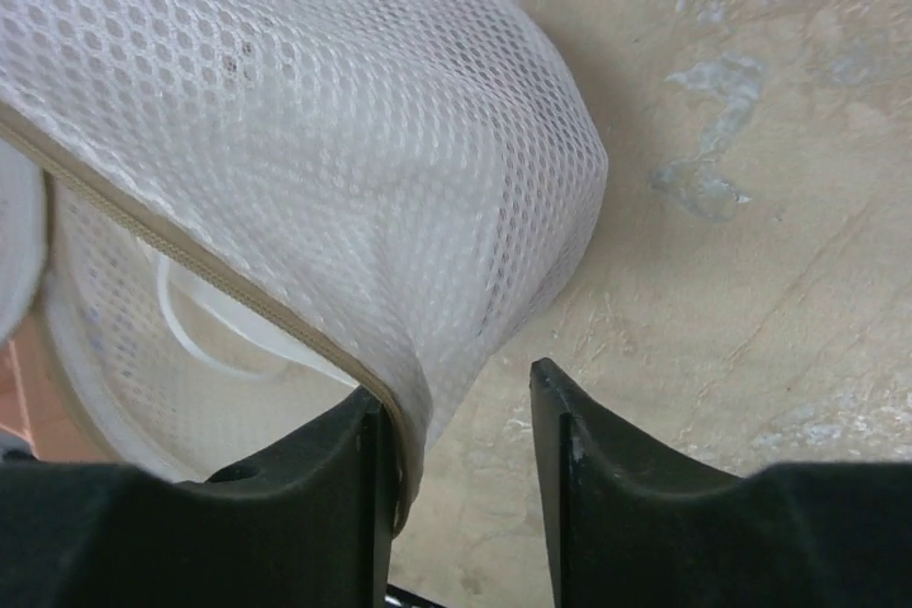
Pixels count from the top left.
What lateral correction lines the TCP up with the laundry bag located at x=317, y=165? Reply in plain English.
The lateral move that lines the hand up with the laundry bag located at x=317, y=165 is 3.3 cm left.
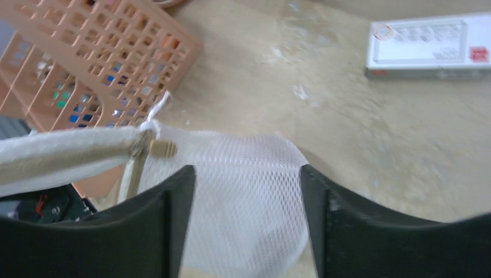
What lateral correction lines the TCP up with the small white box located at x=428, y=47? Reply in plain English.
The lateral move that lines the hand up with the small white box located at x=428, y=47 is 18.6 cm right.
